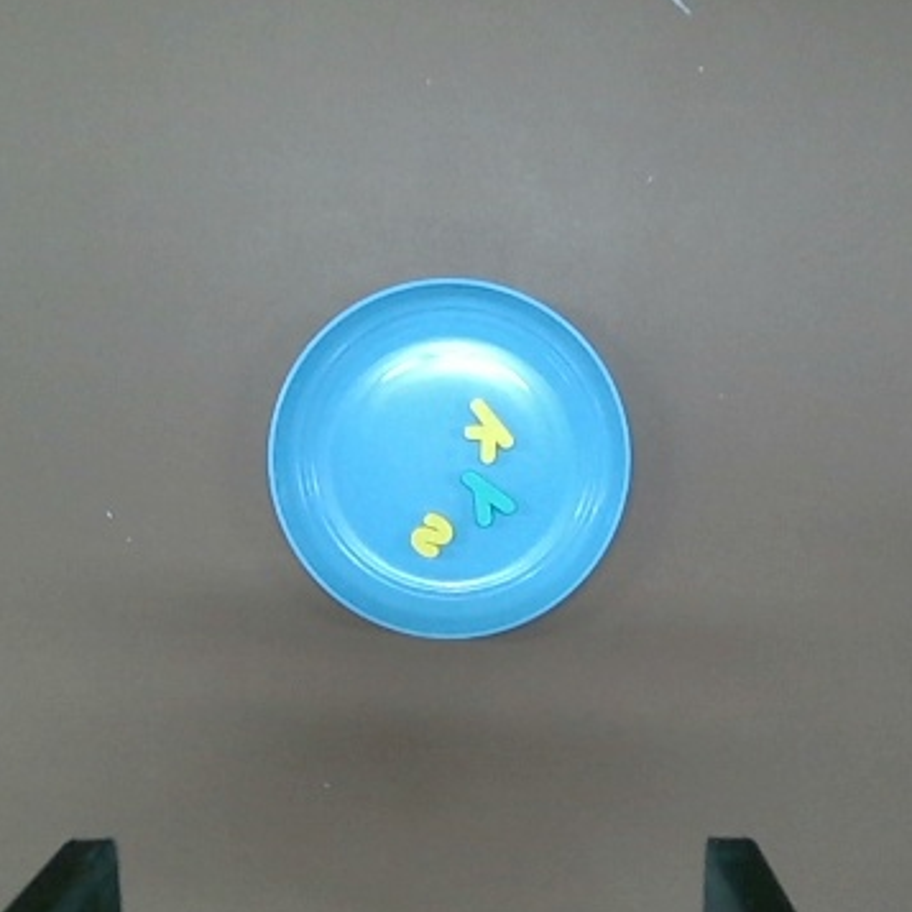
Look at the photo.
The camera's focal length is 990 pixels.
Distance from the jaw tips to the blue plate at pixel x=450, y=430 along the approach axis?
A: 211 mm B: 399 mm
B
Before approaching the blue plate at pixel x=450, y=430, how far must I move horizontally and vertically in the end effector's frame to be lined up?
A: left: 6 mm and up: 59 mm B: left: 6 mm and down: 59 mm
A
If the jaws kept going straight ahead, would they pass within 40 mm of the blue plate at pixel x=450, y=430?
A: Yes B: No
B
